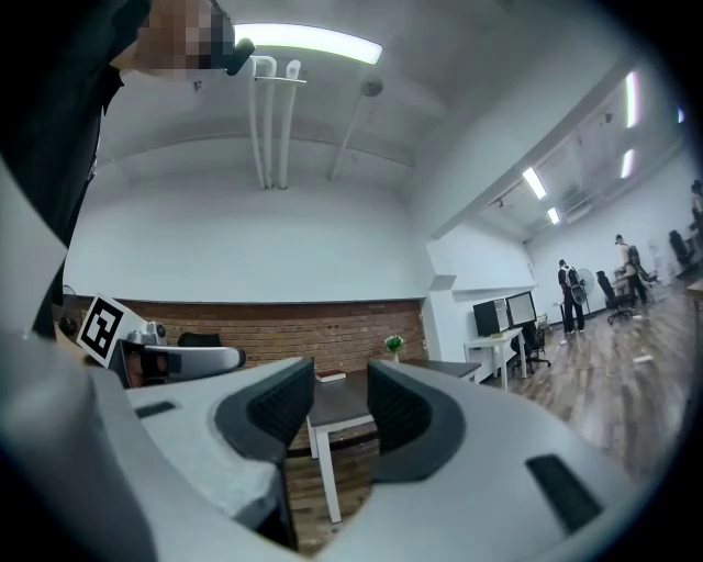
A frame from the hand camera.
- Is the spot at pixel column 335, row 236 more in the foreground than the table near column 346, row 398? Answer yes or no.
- No
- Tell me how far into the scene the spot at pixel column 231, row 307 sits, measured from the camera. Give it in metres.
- Its depth is about 1.315 metres.
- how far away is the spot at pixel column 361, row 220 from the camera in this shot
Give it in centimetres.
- Roughly 191.5 centimetres.
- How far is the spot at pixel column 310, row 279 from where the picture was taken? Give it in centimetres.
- The depth is 148.5 centimetres.
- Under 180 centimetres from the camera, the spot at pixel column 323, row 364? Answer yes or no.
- Yes
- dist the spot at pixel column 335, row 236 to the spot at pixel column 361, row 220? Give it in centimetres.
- Around 44.5 centimetres.
